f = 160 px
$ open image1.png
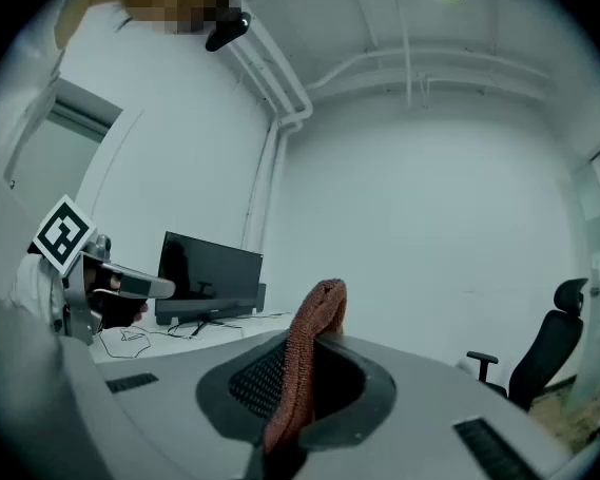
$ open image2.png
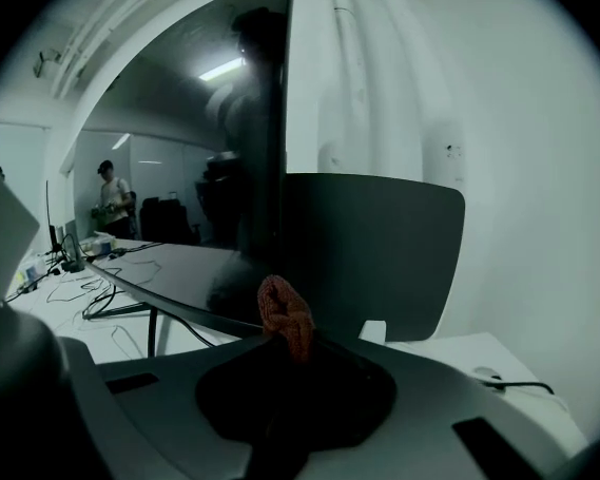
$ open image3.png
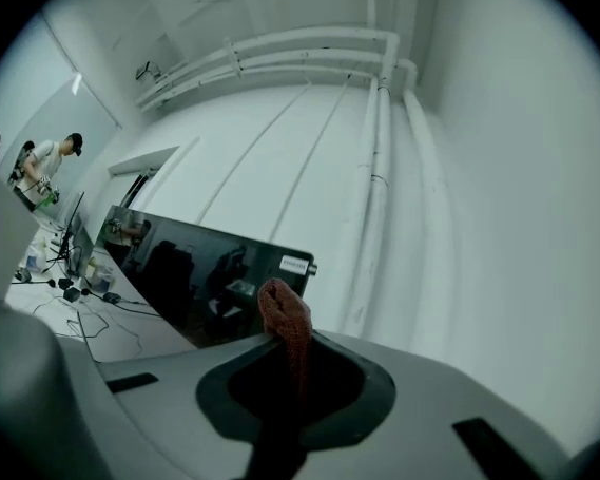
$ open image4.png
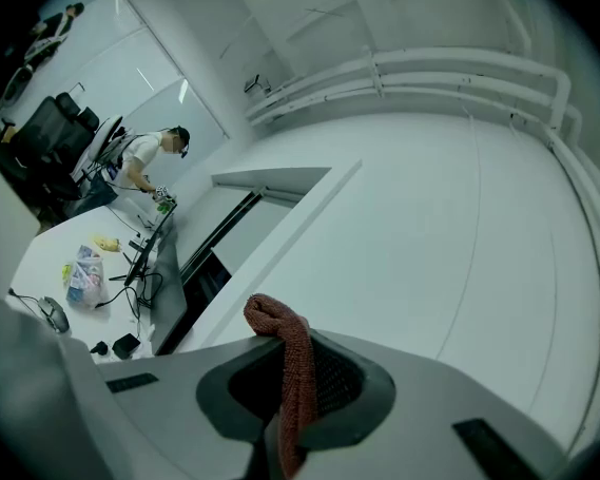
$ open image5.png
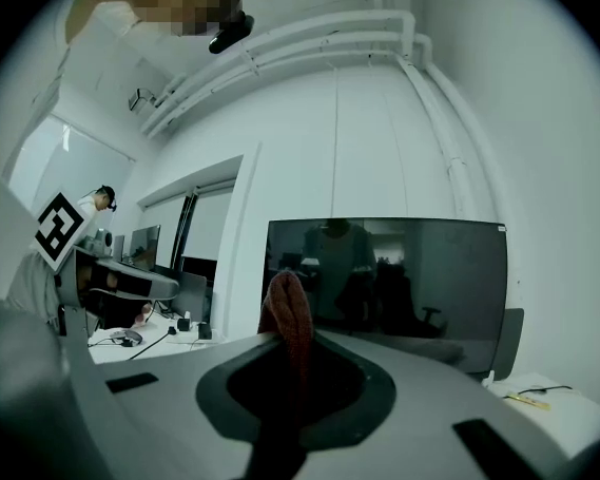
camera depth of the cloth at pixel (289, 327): 3.4 inches
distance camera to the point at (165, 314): 25.8 inches
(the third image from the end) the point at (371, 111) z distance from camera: 22.2 inches
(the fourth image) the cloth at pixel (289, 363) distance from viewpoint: 3.2 inches
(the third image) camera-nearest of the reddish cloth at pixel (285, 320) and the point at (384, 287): the reddish cloth at pixel (285, 320)
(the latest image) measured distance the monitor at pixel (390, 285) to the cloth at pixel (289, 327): 11.7 inches
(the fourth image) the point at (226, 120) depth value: 78.2 inches
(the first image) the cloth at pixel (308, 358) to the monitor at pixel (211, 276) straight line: 32.6 inches
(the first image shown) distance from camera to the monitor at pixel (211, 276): 29.6 inches
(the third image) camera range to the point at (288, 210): 19.3 inches
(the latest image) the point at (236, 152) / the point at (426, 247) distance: 45.3 inches
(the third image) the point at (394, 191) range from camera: 18.3 inches
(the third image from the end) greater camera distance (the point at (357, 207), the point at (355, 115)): the point at (355, 115)
